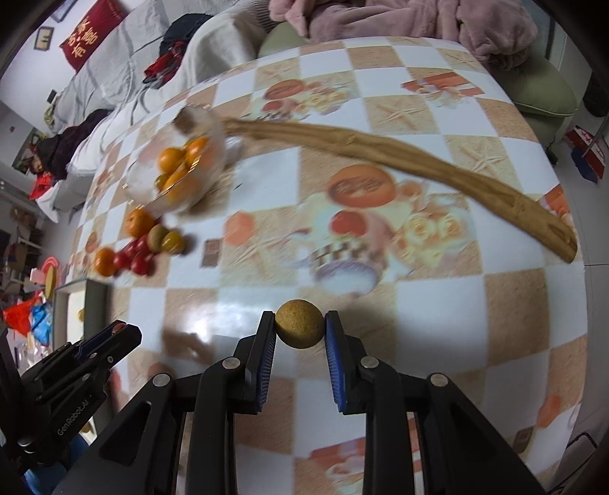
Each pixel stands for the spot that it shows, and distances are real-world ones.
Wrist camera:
straight-line distance the point at (358, 375) to the point at (360, 382): 3 mm
which farther the round brown longan seen at (299, 324) or the point at (342, 254): the point at (342, 254)
3D distance between the round brown longan seen at (299, 324) and the point at (367, 179): 124 mm
distance from the point at (442, 233) to the point at (342, 254): 74 mm
larger camera distance the point at (471, 340) or the point at (367, 179): the point at (367, 179)
the point at (442, 233) distance to camera: 140 mm
